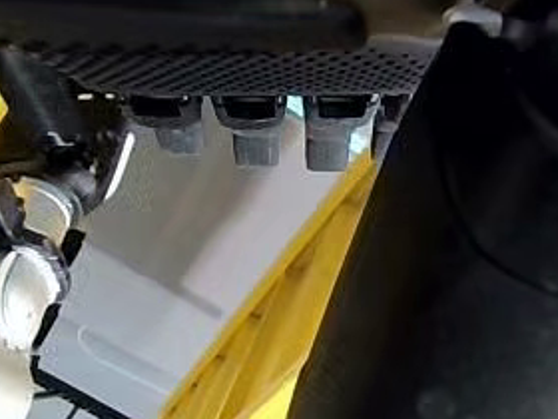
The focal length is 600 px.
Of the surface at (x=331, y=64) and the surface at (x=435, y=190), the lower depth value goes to the surface at (x=435, y=190).
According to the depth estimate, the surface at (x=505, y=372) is 62 mm from the camera.
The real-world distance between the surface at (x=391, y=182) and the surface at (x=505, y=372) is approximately 24 mm.
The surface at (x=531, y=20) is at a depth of 54 mm.
